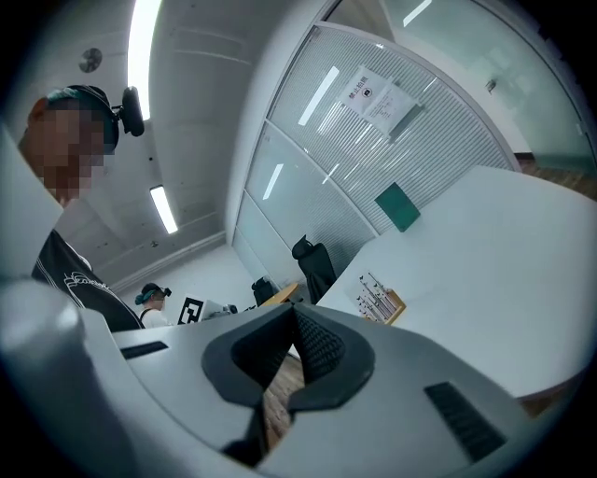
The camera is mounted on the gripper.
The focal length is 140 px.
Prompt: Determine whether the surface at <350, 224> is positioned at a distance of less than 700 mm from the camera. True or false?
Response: False

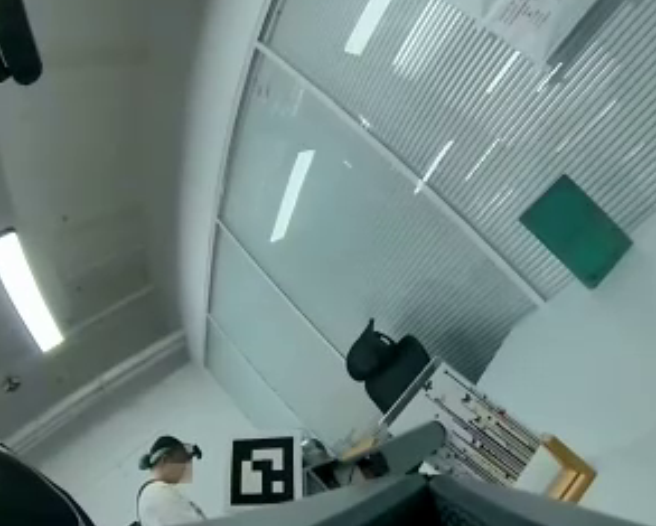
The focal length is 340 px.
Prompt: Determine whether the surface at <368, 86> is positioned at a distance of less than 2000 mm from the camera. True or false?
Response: True

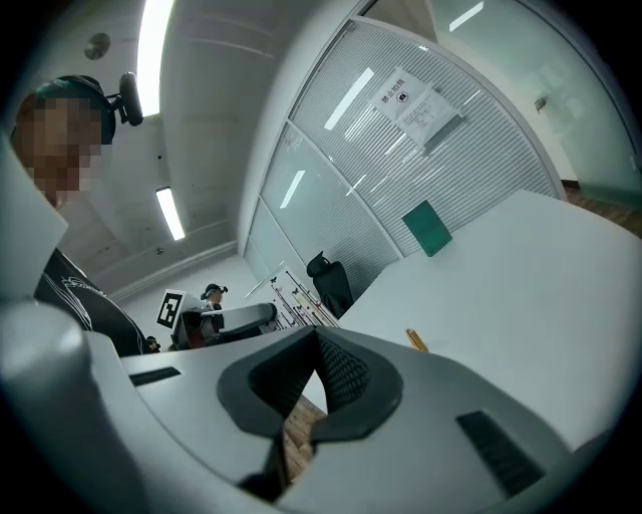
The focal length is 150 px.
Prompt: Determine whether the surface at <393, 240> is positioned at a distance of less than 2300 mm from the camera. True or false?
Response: True

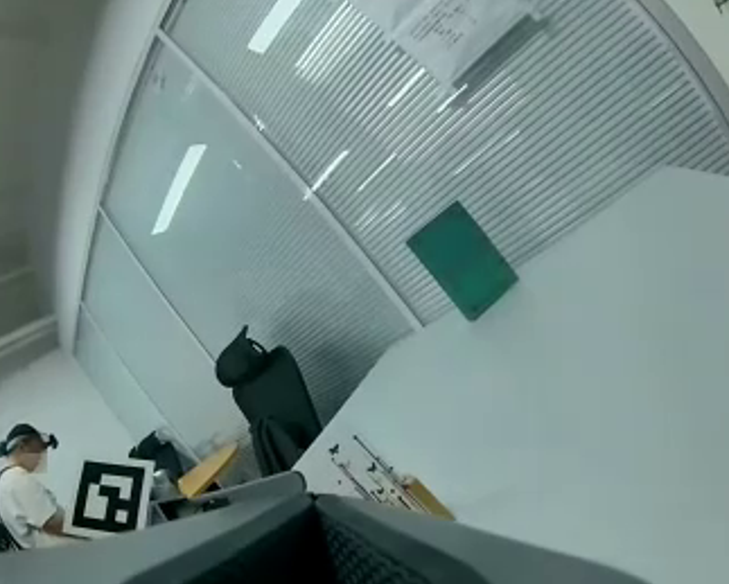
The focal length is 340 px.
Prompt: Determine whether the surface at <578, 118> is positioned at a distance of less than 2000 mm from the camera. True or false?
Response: True

